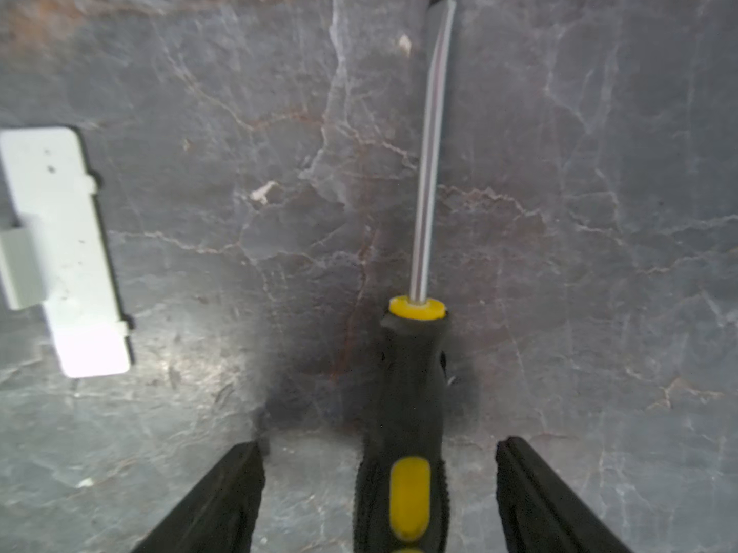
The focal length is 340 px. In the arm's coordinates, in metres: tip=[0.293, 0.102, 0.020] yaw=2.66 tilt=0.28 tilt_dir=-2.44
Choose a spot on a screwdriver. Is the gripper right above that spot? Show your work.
Screwdriver: at (401, 486)
Spot straight below the gripper: (380, 469)
Gap right in the image: about 0.004 m
Gap up in the image: about 0.002 m
Image right, in the arm's axes = (cos(yaw), sin(yaw)) = (cos(2.66), sin(2.66)) = (-0.886, 0.463)
Image up, in the arm's axes = (-sin(yaw), cos(yaw)) = (-0.463, -0.886)
Move = gap right * image right + gap up * image up = 0.004 * (-0.886, 0.463) + 0.002 * (-0.463, -0.886) = (-0.004, 0.000) m
Goal = tip + move = (0.293, 0.102) + (-0.004, 0.000) = (0.289, 0.102) m
Length of the move = sqrt((-0.004)^2 + 0.000^2) = 0.004 m
Lined up (within 0.02 m)? 0.004 < 0.02, so yes
